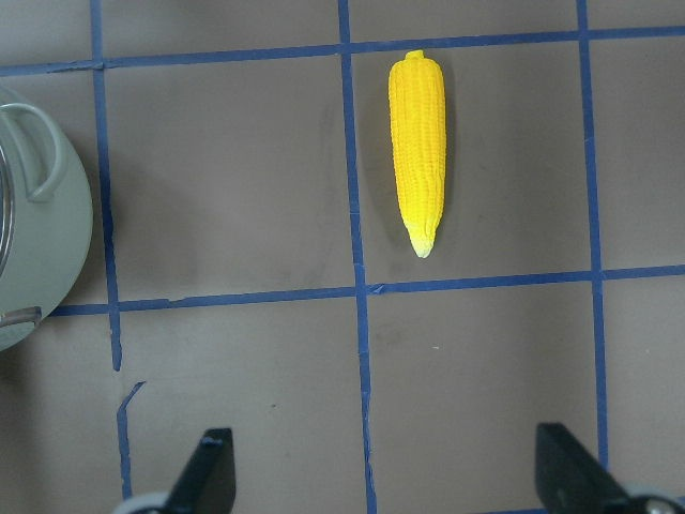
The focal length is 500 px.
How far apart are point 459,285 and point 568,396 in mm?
157

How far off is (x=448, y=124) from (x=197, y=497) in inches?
17.41

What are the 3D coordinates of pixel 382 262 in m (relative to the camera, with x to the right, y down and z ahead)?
(0.038, 0.004, 0.492)

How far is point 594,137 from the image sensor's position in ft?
1.61

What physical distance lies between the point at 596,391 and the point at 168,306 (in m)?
0.43

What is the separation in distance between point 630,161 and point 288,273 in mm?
357

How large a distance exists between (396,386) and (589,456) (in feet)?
1.25

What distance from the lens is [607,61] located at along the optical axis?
489 millimetres

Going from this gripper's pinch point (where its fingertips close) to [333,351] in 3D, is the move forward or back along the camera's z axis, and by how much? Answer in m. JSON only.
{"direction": "forward", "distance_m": 0.333}

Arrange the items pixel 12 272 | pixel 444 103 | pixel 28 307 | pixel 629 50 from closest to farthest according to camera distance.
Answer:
pixel 12 272 → pixel 28 307 → pixel 444 103 → pixel 629 50

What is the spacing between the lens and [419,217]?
0.45 metres

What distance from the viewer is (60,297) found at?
443 mm

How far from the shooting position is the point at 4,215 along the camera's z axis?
350 mm

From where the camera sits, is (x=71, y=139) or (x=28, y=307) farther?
(x=71, y=139)

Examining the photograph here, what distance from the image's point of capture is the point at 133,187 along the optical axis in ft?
1.59

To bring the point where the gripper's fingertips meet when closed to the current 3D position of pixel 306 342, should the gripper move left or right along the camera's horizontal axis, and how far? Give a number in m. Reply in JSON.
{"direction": "left", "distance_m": 0.049}

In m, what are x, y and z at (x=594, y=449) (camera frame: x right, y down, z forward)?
(0.253, 0.192, 0.499)

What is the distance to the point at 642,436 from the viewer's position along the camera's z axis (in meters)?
0.50

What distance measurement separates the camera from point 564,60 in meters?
0.49

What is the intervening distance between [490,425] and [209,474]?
1.419ft

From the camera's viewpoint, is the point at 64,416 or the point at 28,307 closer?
the point at 28,307

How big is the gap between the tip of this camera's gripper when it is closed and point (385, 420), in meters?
0.35

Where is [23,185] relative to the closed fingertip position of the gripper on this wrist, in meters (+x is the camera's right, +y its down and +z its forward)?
(-0.245, -0.111, 0.199)

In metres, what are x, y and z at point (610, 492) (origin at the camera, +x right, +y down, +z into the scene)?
(0.059, 0.052, 0.110)

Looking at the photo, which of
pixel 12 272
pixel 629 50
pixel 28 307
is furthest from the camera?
pixel 629 50

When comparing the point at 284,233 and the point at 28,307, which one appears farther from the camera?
the point at 284,233

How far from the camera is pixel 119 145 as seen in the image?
485mm
